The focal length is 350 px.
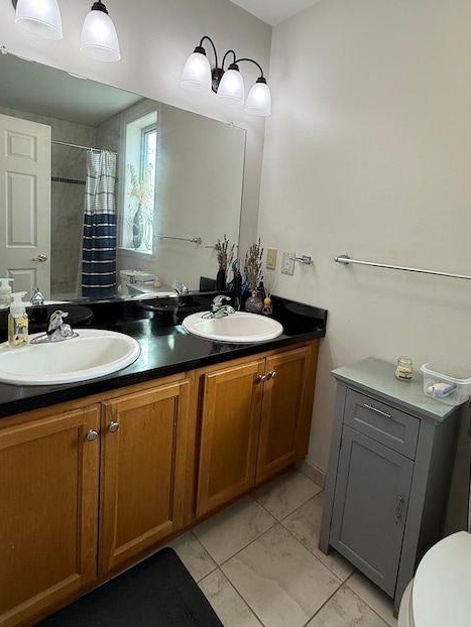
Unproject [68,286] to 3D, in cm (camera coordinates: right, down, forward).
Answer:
(-71, -12, 151)

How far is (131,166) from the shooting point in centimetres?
156

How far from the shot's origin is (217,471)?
1.56 metres

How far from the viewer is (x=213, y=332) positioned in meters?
1.83

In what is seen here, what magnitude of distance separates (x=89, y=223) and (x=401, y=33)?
155 centimetres

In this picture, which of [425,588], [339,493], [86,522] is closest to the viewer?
[425,588]

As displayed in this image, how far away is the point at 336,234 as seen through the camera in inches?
66.9

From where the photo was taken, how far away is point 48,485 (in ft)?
3.62

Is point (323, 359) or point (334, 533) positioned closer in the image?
point (334, 533)

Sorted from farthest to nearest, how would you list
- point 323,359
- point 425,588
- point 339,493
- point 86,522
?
point 323,359, point 339,493, point 86,522, point 425,588

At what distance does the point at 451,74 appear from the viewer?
47.8 inches

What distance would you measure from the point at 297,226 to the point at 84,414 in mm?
1359

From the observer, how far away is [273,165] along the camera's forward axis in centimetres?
197

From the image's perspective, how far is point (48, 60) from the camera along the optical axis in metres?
1.28

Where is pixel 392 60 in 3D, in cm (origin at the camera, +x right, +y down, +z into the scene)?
(68, -109, 138)

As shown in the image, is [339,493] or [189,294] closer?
[339,493]

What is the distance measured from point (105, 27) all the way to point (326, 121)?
104 centimetres

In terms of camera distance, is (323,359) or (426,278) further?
(323,359)

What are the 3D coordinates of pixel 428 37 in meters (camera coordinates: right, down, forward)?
(0.77, -1.10, 1.26)

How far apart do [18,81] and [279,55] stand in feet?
4.45

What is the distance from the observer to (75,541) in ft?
3.99

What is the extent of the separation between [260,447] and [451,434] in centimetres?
80

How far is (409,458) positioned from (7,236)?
1650 millimetres
